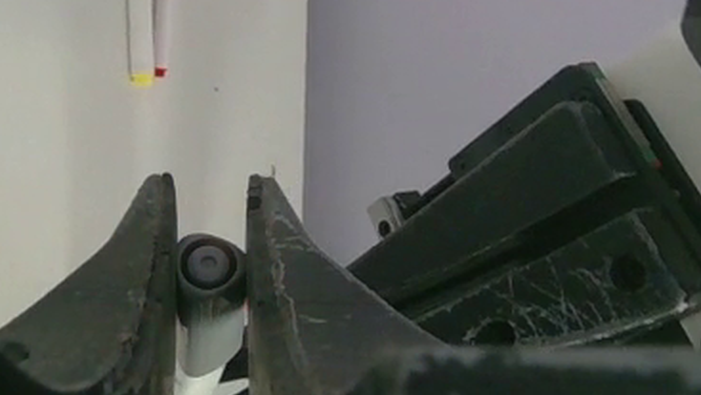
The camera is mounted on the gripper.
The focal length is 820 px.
Prompt: What's the length of the vector from the point at (x=394, y=41) to the point at (x=629, y=311), in metres? Tell me briefly.
Response: Looks like 0.567 meters.

Prompt: What's the camera depth reading for the point at (x=486, y=109), in metres? Tell me briefly.
Response: Close to 0.717 meters.

Prompt: Out of the point at (x=394, y=41) and the point at (x=629, y=311), which is closer in? Answer in a sentence.
Response: Pretty sure it's the point at (x=629, y=311).

Prompt: the depth at the point at (x=671, y=170), in metres? Answer in a sentence.
Response: The point at (x=671, y=170) sits about 0.203 meters away.

Prompt: How far does the camera sit from the point at (x=339, y=281), in metres? Answer in a sentence.
Response: The camera is 0.099 meters from the point at (x=339, y=281).

Prompt: From this vantage point, how far off is the point at (x=69, y=231), in metres? Tell me briefly.
Response: 0.408 meters or so.

Prompt: Camera distance of the point at (x=392, y=254), in metres? Tell me briefly.
Response: Somewhere near 0.208 meters.

